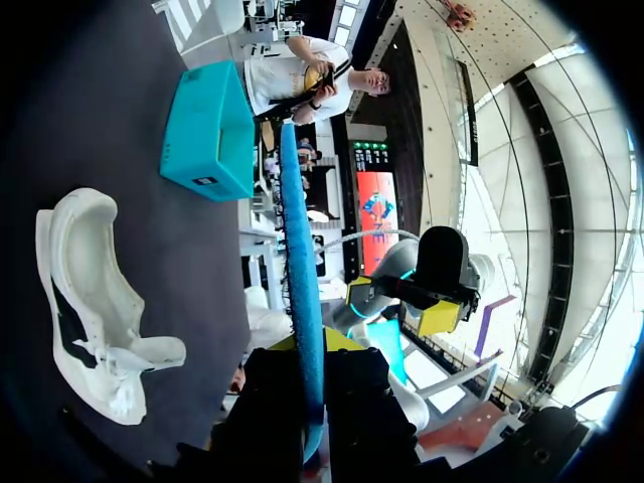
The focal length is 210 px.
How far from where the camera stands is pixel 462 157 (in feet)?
14.98

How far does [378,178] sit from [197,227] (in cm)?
744.3

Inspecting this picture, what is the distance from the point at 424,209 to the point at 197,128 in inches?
252.84

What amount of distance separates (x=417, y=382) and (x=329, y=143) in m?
7.51

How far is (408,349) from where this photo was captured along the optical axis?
382.2 centimetres

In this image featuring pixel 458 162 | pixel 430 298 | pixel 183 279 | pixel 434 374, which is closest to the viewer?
pixel 430 298

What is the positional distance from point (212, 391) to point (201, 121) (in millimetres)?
683

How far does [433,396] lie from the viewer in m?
2.19

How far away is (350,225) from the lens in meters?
7.56

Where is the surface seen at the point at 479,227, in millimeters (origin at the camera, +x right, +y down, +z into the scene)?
(4102, -475, 4352)

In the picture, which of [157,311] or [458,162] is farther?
[458,162]

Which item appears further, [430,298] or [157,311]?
[157,311]

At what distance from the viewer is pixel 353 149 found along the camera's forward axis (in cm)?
707.2

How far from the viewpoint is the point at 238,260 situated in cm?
95.0

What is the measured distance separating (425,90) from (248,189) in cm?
683.9

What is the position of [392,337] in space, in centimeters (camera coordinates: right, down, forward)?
(60.6, 75.9, 158.5)

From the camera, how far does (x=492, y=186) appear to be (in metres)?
3.93

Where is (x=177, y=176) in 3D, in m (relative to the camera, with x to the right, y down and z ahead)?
(-0.306, -0.150, 0.365)

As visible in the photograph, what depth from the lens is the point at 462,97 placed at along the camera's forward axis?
3893mm

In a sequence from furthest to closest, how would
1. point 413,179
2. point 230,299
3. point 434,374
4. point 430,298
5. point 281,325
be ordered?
point 413,179
point 434,374
point 281,325
point 230,299
point 430,298

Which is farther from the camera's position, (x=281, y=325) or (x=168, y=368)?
(x=281, y=325)

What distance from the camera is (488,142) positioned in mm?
3764

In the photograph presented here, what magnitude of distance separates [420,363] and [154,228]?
4.26 m
